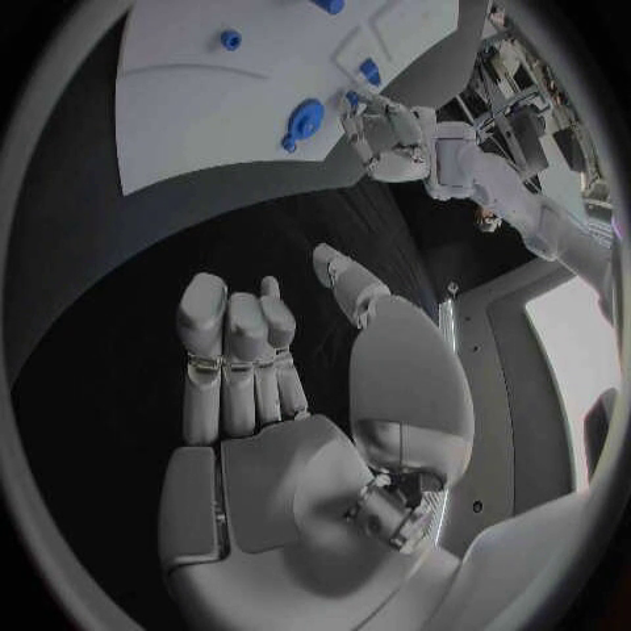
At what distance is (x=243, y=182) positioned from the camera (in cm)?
25.7

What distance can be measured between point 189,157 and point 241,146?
2.82 inches

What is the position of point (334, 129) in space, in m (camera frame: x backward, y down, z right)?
(-0.272, -0.290, 0.047)

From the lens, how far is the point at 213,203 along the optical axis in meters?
0.24

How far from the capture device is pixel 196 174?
0.17 m

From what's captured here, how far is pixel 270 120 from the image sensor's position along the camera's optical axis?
0.17m

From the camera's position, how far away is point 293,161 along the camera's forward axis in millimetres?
300

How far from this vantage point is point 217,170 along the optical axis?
0.637ft

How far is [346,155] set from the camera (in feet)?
1.36

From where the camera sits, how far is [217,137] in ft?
0.48

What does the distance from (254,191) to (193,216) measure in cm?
12.3

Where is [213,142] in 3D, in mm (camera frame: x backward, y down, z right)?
(-150, -161, -114)

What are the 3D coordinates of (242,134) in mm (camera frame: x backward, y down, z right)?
(-169, -182, -86)

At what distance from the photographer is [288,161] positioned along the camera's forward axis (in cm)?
29.0
